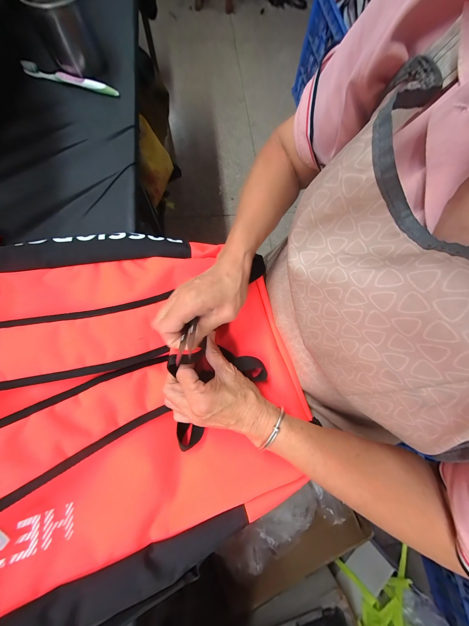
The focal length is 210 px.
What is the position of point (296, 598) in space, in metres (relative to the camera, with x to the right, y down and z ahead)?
(0.156, 0.713, 0.537)

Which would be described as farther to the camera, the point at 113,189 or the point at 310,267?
the point at 113,189

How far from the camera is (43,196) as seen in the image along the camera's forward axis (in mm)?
354

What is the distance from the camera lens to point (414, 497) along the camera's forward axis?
0.646ft

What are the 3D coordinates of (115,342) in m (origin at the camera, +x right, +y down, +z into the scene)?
(-0.151, 0.037, 0.271)

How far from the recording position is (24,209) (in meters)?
0.352

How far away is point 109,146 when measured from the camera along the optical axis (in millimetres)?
389

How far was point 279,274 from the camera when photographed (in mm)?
331

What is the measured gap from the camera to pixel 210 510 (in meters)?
0.246

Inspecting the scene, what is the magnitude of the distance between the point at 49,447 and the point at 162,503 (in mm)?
139

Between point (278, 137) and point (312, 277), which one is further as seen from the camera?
point (278, 137)

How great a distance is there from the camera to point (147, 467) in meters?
0.264

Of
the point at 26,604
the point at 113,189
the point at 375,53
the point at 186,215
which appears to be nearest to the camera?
the point at 375,53

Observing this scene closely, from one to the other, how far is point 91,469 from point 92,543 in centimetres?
6.9

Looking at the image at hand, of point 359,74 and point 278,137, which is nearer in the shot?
point 359,74

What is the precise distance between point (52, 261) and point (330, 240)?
1.161ft

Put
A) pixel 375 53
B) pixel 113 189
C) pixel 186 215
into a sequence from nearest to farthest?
pixel 375 53, pixel 113 189, pixel 186 215

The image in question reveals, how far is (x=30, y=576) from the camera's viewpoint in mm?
210

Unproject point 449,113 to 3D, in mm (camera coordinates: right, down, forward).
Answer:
(123, -115, 123)

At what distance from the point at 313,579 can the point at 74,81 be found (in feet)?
4.164

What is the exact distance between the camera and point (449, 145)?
12.5cm

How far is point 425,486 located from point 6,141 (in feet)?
2.499

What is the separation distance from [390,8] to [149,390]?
396 mm
